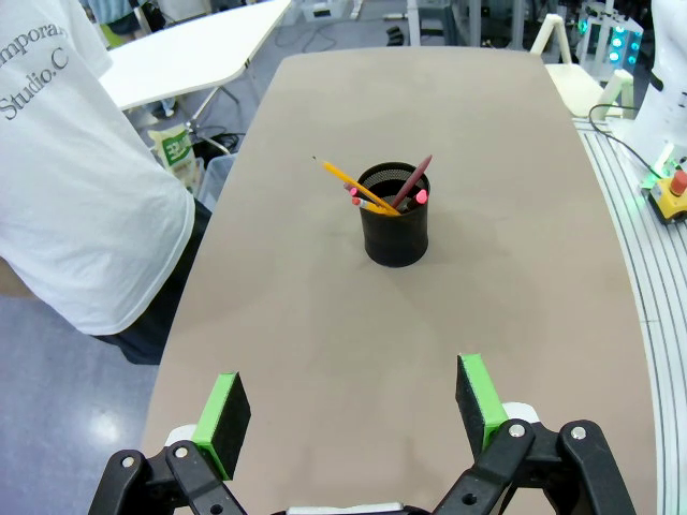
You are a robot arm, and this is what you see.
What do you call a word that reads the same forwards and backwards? A palindrome
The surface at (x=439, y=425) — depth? 371 millimetres.
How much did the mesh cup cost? I can't tell what the cup cost from a photo.
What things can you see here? I can see a black mesh cup with pencils on a tan table, a gripper with green-edged fingers, a person in a white T-shirt, a white table and a red button on a yellow base.
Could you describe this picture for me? A two-fingered gripper points toward a cup of pencils on a tan tabletop, with someone standing to the left and a workshop-like room in the background.
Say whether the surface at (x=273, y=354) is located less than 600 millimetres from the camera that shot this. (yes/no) Yes.
